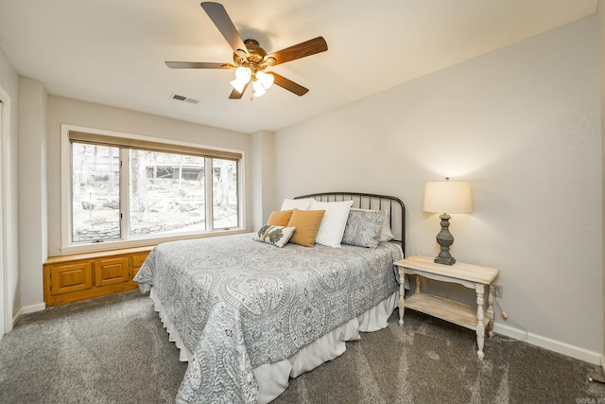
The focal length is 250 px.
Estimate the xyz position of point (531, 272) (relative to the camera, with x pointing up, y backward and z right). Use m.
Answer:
(-0.58, -2.01, 1.88)

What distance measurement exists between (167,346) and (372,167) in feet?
9.10

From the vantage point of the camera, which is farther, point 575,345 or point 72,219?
point 72,219

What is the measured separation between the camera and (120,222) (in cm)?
354

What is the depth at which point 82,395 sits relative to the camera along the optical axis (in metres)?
1.51

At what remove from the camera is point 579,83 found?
180 cm

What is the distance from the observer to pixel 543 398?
4.78ft

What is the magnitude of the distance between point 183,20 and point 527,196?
2.99m

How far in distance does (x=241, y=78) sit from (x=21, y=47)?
1934 millimetres

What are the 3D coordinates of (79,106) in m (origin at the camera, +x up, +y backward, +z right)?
(1.22, -3.13, -2.84)

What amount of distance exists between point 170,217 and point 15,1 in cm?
290

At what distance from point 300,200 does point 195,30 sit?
2185 mm

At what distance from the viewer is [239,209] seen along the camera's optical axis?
15.7 ft

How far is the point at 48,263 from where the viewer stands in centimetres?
274

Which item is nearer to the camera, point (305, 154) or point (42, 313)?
point (42, 313)

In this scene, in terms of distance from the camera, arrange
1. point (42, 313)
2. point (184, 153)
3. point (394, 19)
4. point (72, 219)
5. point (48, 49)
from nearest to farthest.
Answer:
1. point (394, 19)
2. point (48, 49)
3. point (42, 313)
4. point (72, 219)
5. point (184, 153)

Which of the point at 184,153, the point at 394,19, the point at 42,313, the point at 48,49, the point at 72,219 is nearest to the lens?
the point at 394,19

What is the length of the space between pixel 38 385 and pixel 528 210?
3.77 m

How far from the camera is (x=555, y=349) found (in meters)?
1.90

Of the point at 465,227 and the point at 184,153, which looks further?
the point at 184,153

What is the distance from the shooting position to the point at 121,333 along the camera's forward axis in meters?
2.22

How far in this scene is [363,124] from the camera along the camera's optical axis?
124 inches

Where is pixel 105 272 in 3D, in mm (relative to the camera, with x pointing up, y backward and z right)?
(-888, -3074, -2469)
